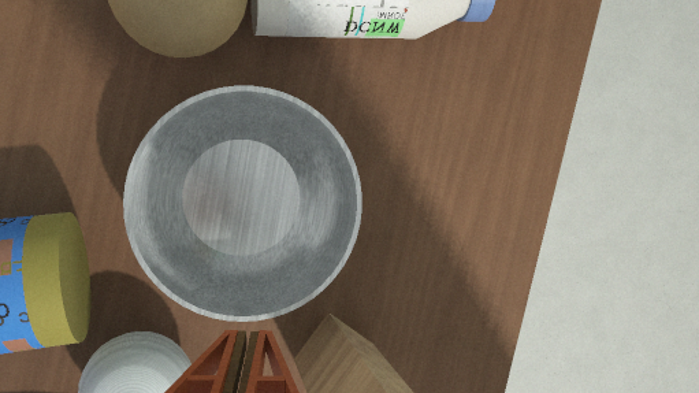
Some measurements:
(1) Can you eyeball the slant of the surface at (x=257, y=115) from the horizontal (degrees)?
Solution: 50°
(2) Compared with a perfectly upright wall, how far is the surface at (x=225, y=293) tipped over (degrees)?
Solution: 27°
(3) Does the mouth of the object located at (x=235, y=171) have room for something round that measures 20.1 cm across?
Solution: no
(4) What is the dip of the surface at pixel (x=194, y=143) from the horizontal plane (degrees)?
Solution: 40°
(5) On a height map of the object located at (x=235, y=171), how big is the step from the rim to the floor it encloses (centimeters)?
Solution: 4.3 cm
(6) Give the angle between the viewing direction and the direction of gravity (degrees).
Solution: 14°
